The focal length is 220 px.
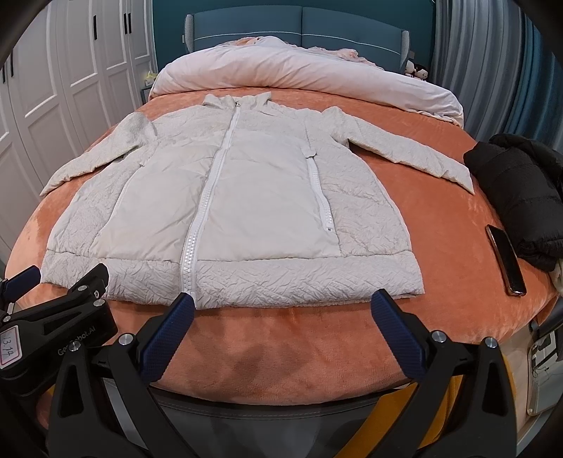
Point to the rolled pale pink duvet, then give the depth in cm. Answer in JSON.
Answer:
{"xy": [306, 70], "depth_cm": 76.2}

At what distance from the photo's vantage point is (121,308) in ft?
0.620

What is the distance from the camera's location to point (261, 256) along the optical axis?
19.9 cm

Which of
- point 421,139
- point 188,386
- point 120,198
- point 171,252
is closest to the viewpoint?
point 188,386

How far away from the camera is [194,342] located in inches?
7.06

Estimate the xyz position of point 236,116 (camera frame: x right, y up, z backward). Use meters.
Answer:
(-0.116, 0.294, -0.502)

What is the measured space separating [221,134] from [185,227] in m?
0.281

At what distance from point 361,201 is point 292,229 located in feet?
0.367

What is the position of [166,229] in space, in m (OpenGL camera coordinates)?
(-0.125, 0.001, -0.214)

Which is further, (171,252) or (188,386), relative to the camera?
(171,252)

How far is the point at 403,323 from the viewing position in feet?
0.250

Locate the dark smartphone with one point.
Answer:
(507,261)

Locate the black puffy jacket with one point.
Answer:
(517, 190)

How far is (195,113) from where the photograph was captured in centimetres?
51.8

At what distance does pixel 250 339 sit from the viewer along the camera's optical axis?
7.38 inches

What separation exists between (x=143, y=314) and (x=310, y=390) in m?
0.190

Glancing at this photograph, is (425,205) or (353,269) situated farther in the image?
(425,205)

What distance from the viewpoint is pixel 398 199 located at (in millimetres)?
331

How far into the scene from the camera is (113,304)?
7.47 inches

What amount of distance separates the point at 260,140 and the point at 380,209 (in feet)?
0.776
